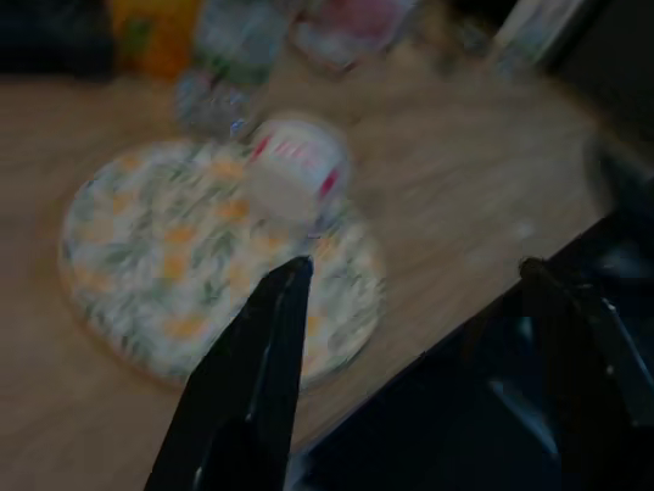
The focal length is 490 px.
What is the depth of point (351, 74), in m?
0.51
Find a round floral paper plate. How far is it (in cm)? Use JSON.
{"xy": [143, 257], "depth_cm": 24.9}
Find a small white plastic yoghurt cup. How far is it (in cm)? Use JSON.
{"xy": [291, 166], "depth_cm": 28.2}
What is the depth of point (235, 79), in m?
0.32
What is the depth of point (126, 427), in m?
0.20
